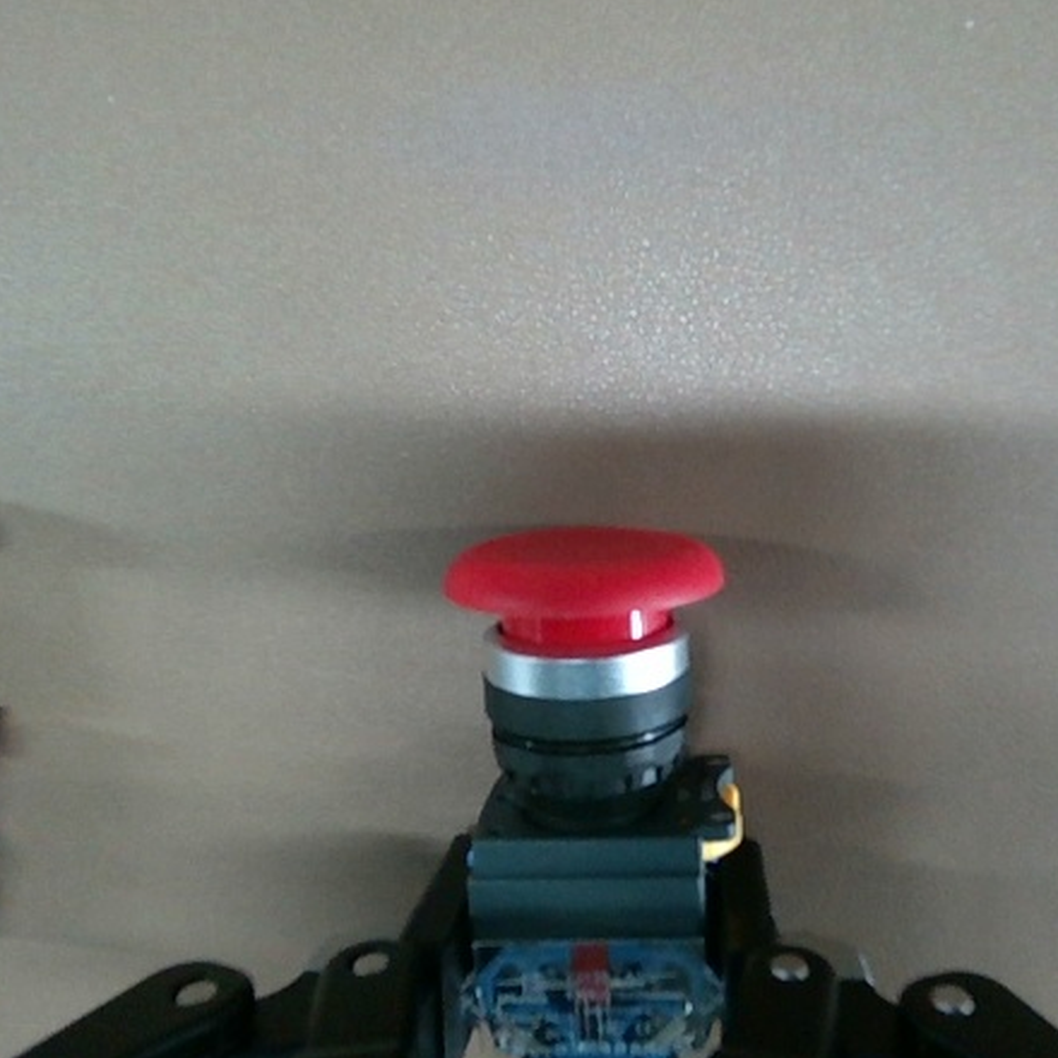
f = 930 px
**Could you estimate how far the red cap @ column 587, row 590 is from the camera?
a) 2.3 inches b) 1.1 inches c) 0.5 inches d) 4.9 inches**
d

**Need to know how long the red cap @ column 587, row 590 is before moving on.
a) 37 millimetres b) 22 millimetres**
a

